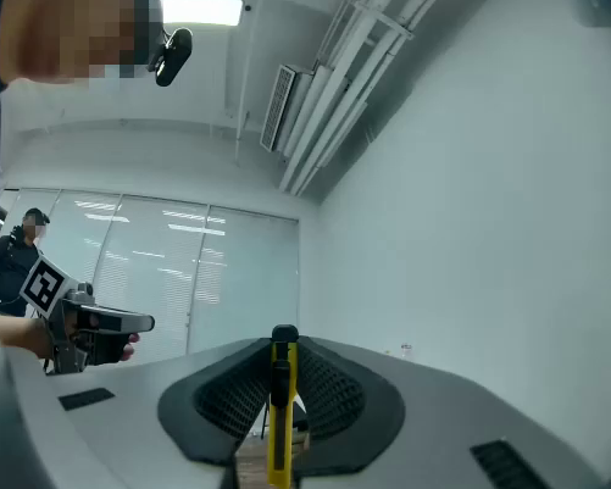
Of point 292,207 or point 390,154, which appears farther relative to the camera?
point 292,207

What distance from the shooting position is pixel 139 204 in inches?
64.87

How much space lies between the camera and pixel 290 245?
7.130 ft

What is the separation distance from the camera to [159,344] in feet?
4.246

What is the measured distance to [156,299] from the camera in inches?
56.22

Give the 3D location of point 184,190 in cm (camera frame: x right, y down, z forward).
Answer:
(-145.0, -66.3, 192.2)

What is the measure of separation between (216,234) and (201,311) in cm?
83.4

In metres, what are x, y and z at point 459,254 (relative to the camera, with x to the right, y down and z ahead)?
(0.756, 0.044, 0.776)

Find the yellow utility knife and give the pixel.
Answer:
(279,426)

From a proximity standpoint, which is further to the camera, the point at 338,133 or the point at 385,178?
the point at 338,133

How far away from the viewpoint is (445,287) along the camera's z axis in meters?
0.812

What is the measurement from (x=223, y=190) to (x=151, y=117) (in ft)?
5.084

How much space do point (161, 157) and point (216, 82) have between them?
122.5 cm

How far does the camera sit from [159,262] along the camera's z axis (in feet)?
5.085

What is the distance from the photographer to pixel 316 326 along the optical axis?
1.918 meters

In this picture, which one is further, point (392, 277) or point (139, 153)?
point (139, 153)

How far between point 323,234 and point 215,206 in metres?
1.349

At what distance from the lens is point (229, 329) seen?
1.609 m
